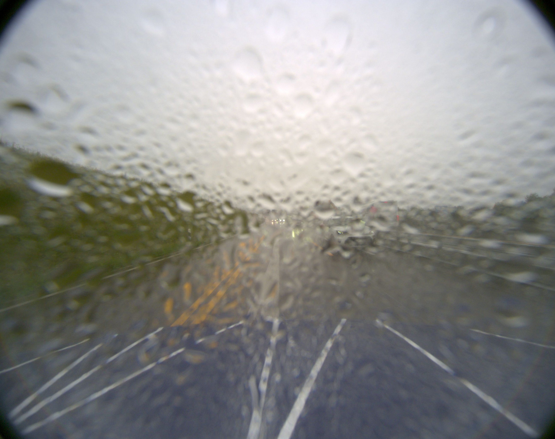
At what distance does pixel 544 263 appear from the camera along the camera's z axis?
6.08m

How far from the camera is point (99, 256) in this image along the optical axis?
872cm

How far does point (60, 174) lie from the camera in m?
13.5

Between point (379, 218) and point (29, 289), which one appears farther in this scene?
point (379, 218)

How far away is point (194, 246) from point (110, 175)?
50.7 ft

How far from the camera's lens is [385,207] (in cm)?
1672

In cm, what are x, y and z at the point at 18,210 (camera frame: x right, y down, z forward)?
(-1143, -51, 856)

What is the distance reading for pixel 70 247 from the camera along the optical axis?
8.49 m

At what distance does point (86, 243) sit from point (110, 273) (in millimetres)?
4280

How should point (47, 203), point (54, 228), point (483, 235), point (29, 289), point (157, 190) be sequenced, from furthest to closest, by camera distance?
point (157, 190)
point (483, 235)
point (47, 203)
point (54, 228)
point (29, 289)

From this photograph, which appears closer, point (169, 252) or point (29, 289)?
point (29, 289)

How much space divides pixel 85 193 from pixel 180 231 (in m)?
6.78

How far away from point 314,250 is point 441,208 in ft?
146

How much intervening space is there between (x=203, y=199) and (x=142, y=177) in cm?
2183

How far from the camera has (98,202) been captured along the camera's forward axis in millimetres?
13365

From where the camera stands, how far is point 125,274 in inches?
253

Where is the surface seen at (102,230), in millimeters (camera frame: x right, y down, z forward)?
(-9758, 492, 10796)

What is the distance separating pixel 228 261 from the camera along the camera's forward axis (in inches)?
315

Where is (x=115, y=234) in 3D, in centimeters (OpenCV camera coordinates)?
(-937, 75, 1118)

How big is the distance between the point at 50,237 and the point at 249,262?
8.70 meters

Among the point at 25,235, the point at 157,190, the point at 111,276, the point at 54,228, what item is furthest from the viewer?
the point at 157,190

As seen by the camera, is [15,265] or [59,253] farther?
[59,253]

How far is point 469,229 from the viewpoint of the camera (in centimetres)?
1298
